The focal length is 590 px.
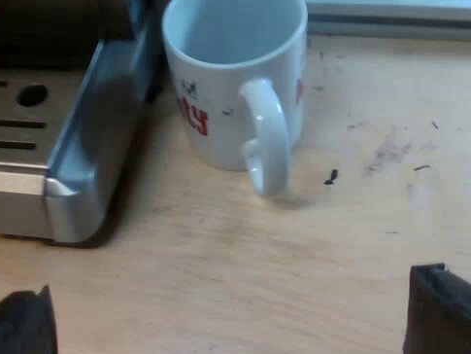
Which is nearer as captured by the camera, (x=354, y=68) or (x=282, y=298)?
(x=282, y=298)

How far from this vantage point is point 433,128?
402 millimetres

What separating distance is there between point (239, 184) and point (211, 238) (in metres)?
0.04

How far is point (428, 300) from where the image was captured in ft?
0.32

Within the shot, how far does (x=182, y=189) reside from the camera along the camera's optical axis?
0.39 metres

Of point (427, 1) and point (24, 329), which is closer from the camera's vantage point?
point (24, 329)

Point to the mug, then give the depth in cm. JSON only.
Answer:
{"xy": [231, 72], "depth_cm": 31.8}

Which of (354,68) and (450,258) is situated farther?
(354,68)

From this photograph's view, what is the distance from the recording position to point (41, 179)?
0.33 metres

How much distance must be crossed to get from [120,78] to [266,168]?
0.12m

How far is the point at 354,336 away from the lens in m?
0.32

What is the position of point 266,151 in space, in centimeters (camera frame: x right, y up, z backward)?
(1.7, 1.4, -31.6)

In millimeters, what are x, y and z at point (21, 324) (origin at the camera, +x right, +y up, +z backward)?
(-32, -22, -89)

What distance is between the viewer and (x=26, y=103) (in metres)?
0.38

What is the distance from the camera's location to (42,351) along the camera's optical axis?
0.10 meters

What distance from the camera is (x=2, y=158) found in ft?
1.12

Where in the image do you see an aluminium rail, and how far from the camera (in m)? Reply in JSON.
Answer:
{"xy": [401, 4], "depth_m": 0.431}

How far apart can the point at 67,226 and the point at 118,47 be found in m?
0.13

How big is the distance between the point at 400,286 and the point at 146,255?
5.86 inches
